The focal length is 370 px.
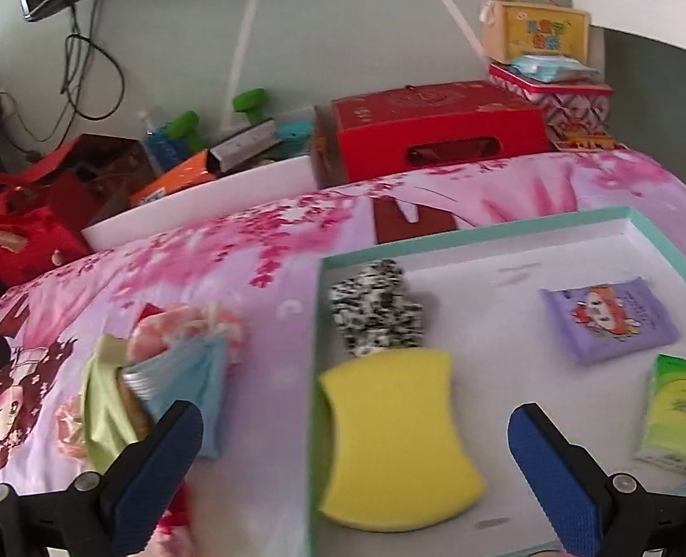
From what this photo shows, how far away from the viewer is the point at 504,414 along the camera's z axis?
18.7 cm

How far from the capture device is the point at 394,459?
0.156m

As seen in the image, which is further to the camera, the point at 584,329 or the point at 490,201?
the point at 490,201

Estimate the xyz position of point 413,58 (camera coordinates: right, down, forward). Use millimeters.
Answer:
(141, -453, 645)

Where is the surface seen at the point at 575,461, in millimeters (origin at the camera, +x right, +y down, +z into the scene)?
(55, 43, 67)

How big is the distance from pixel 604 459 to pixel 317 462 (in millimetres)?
158

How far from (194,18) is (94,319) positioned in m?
0.609

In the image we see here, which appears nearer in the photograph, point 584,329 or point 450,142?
point 584,329

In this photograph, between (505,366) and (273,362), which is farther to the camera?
(273,362)

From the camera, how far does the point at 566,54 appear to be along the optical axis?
1.732ft

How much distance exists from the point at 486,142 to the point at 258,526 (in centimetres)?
54.8

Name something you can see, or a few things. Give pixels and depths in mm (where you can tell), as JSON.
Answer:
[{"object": "purple wipes pack", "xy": [609, 320], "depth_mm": 186}, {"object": "red box", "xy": [435, 126], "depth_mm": 494}, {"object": "green tissue pack", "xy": [676, 412]}, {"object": "yellow sponge", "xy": [394, 448], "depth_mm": 160}, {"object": "blue face mask", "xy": [193, 383], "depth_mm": 208}, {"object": "black-and-white scrunchie", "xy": [376, 307], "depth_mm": 218}]

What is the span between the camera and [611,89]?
0.481 metres

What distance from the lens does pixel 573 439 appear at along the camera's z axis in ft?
0.525

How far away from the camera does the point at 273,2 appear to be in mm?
559

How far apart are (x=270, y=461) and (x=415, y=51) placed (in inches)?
29.37

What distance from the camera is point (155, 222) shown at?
498 millimetres

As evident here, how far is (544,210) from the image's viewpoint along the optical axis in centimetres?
32.5
